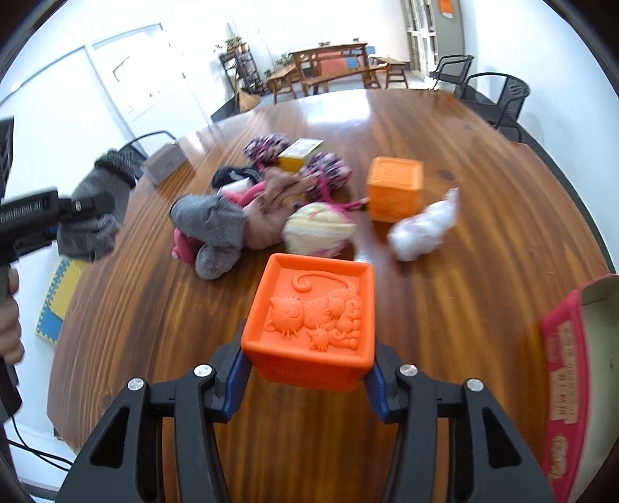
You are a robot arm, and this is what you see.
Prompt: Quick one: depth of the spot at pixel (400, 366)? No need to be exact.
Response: 76 mm.

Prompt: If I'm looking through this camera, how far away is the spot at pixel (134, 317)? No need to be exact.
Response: 251 mm.

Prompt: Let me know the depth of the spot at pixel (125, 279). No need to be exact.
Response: 300 mm.

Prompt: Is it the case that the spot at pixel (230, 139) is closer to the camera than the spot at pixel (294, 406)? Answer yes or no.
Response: No.

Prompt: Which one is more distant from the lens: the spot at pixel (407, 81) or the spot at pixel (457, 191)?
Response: The spot at pixel (407, 81).

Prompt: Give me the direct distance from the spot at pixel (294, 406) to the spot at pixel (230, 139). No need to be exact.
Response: 552 mm.

